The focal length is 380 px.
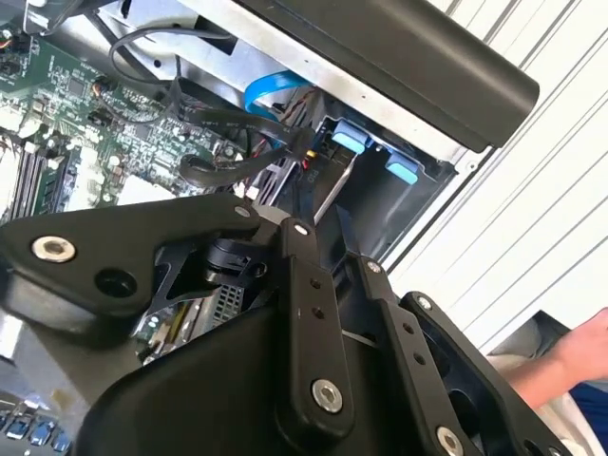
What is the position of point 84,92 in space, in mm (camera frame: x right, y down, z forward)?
(-182, -112, 311)

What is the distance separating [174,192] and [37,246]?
0.973 feet

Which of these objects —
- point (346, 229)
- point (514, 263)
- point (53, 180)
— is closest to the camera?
point (346, 229)

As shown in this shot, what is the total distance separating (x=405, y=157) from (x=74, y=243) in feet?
0.52

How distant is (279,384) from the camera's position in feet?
0.22

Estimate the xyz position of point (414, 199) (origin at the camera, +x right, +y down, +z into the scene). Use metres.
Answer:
(0.063, -0.015, 0.211)

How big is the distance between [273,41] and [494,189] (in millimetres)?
291

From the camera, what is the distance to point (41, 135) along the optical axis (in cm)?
32.9

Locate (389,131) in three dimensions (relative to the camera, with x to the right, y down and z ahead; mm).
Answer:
(42, -46, 184)

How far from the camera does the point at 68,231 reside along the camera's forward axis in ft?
0.24

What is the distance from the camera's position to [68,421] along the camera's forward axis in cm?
6.1

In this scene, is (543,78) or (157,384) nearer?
(157,384)

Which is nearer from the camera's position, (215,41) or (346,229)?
(346,229)

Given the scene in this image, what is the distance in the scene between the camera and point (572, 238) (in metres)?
0.39

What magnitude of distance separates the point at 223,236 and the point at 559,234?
1.315 feet

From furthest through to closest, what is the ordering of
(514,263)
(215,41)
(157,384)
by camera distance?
(514,263) → (215,41) → (157,384)

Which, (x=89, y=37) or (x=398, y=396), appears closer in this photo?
(x=398, y=396)

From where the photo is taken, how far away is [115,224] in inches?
3.18

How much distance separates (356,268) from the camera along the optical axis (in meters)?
0.12

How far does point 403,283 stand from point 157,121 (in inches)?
11.91

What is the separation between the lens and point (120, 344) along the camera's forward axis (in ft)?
0.23

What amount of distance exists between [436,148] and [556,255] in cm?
31.5

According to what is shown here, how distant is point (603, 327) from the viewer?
22.27 inches
